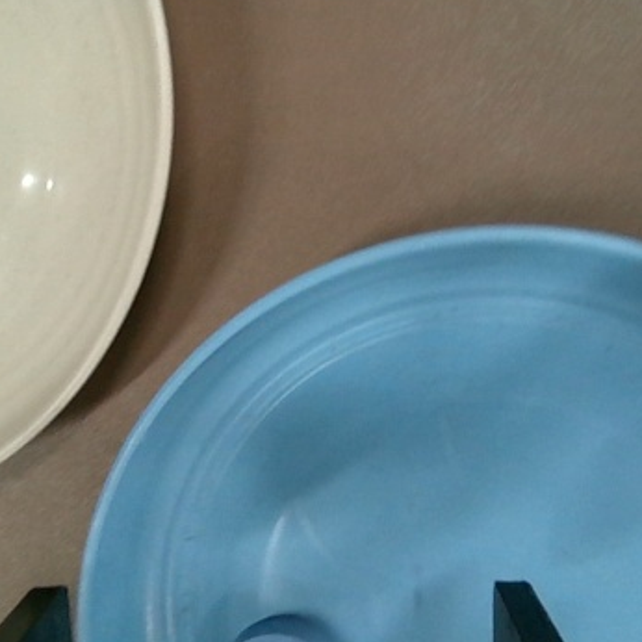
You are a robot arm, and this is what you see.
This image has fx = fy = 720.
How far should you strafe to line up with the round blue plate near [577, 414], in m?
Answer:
right: 0.07 m
